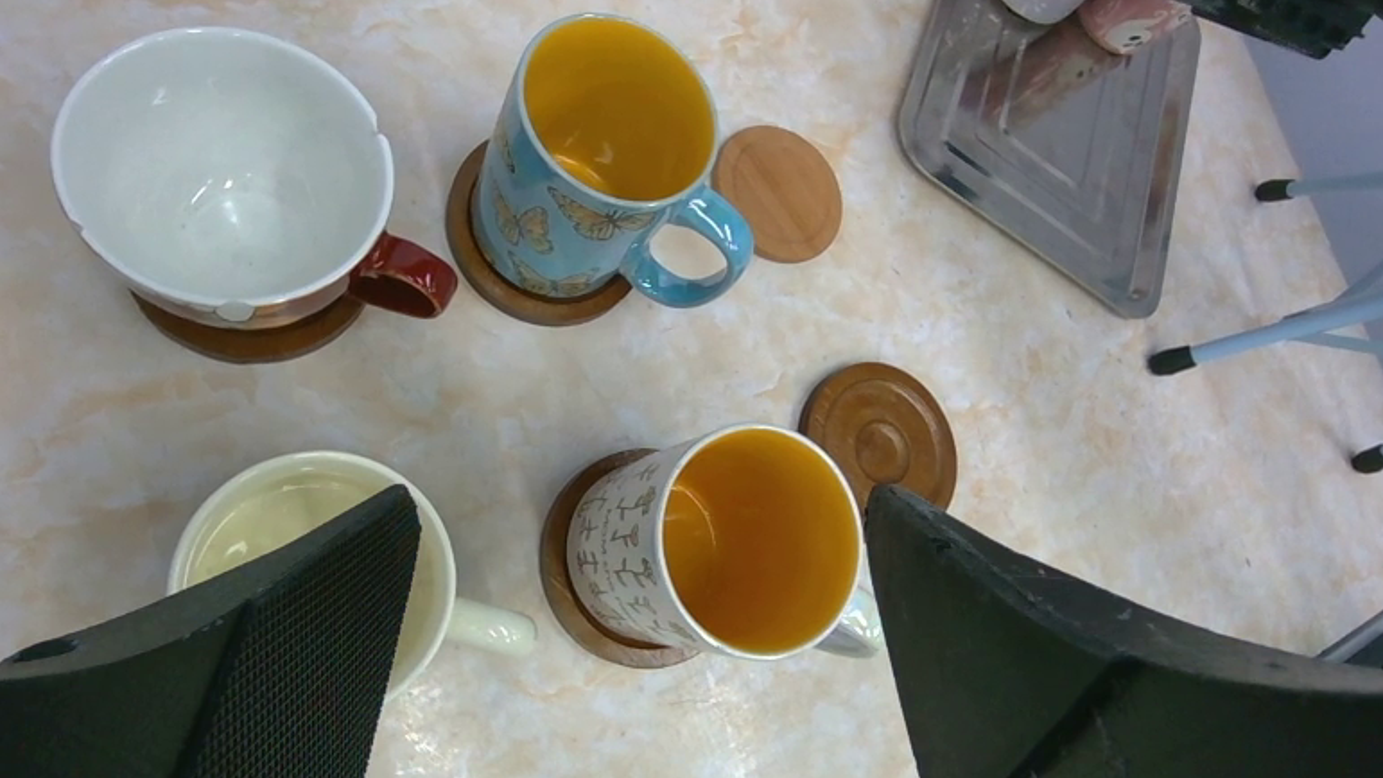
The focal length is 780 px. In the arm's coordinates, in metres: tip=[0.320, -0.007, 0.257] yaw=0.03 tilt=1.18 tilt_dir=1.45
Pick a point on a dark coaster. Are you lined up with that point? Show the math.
Dark coaster: at (625, 651)
Spot straight below the gripper: (468, 579)
Gap right in the image ≈ 0.077 m
Gap up in the image ≈ -0.033 m
Image right, in the arm's axes = (cos(yaw), sin(yaw)) = (cos(0.03), sin(0.03)) = (1.000, 0.030)
Image up, in the arm's axes = (-sin(yaw), cos(yaw)) = (-0.030, 1.000)
Move = gap right * image right + gap up * image up = 0.077 * (1.000, 0.030) + (-0.033) * (-0.030, 1.000) = (0.078, -0.031) m
Goal = tip + move = (0.320, -0.007) + (0.078, -0.031) = (0.398, -0.038) m
Distance to move = sqrt(0.078^2 + (-0.031)^2) = 0.084 m
Lined up (within 0.02 m)? 0.084 >= 0.02, so no
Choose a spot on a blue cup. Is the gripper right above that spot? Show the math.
Blue cup: at (603, 140)
Spot straight below the gripper: (468, 579)
Gap right in the image ≈ 0.040 m
Gap up in the image ≈ 0.198 m
Image right, in the arm's axes = (cos(yaw), sin(yaw)) = (cos(0.03), sin(0.03)) = (1.000, 0.030)
Image up, in the arm's axes = (-sin(yaw), cos(yaw)) = (-0.030, 1.000)
Move = gap right * image right + gap up * image up = 0.040 * (1.000, 0.030) + 0.198 * (-0.030, 1.000) = (0.034, 0.199) m
Goal = tip + move = (0.320, -0.007) + (0.034, 0.199) = (0.354, 0.192) m
Distance to move = sqrt(0.034^2 + 0.199^2) = 0.202 m
Lined up (within 0.02 m)? 0.202 >= 0.02, so no
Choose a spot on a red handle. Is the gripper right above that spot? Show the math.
Red handle: at (402, 280)
Spot straight below the gripper: (468, 579)
Gap right in the image ≈ -0.045 m
Gap up in the image ≈ 0.109 m
Image right, in the arm's axes = (cos(yaw), sin(yaw)) = (cos(0.03), sin(0.03)) = (1.000, 0.030)
Image up, in the arm's axes = (-sin(yaw), cos(yaw)) = (-0.030, 1.000)
Move = gap right * image right + gap up * image up = -0.045 * (1.000, 0.030) + 0.109 * (-0.030, 1.000) = (-0.048, 0.108) m
Goal = tip + move = (0.320, -0.007) + (-0.048, 0.108) = (0.272, 0.101) m
Distance to move = sqrt((-0.048)^2 + 0.108^2) = 0.118 m
Lined up (within 0.02 m)? 0.118 >= 0.02, so no
